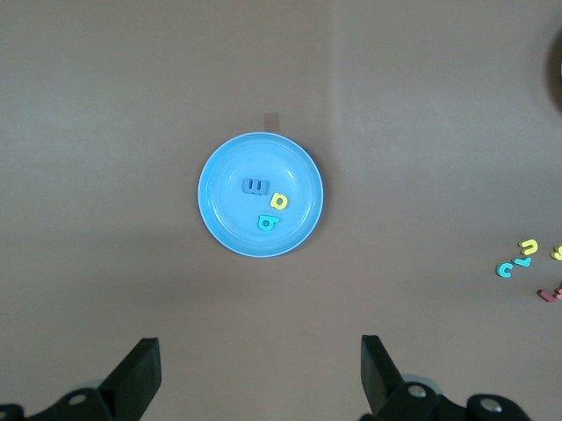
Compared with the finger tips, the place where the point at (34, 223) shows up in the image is higher.
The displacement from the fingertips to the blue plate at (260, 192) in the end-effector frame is 28 millimeters to the left, 63 millimeters up and 394 millimeters forward.
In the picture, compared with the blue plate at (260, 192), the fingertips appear lower.
